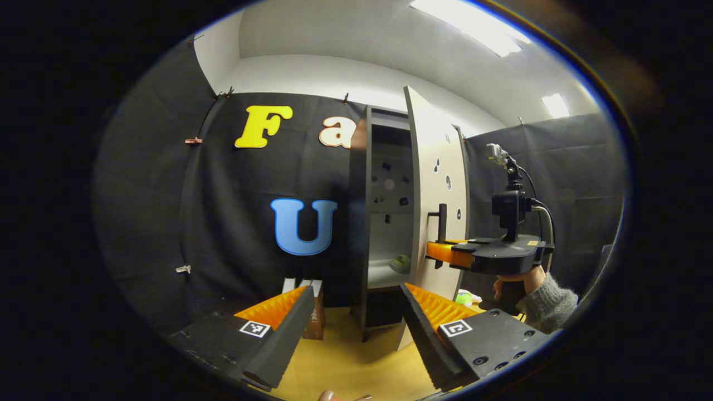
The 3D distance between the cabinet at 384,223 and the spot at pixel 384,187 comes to 19 centimeters.
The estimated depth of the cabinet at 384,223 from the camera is 82 centimeters.
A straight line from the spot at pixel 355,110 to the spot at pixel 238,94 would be 82 centimeters long.
